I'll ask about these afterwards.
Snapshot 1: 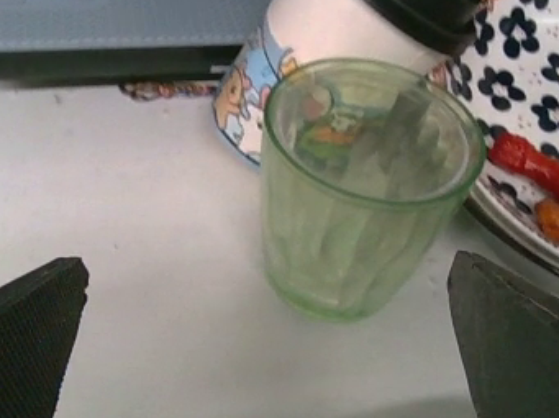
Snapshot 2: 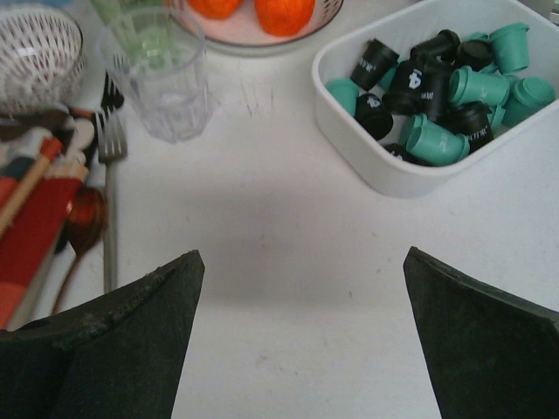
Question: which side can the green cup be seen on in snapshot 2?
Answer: right

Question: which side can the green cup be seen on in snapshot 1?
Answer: right

